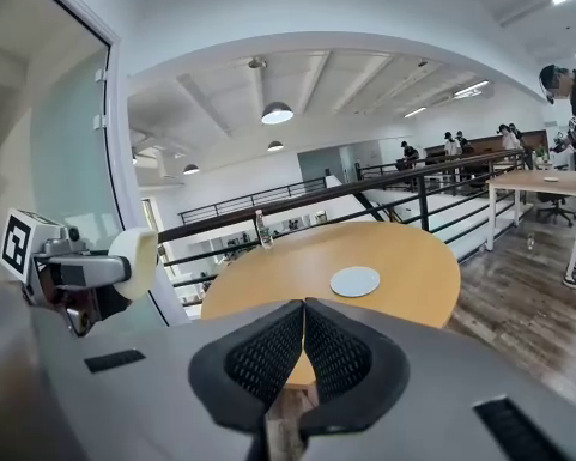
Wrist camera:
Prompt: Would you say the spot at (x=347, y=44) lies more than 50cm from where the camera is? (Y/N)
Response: Y

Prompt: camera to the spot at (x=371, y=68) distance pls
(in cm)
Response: 324.3

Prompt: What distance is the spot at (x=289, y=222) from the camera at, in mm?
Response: 6683

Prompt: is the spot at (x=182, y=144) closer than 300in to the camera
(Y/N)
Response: Y

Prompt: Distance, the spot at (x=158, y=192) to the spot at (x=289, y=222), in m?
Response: 4.831

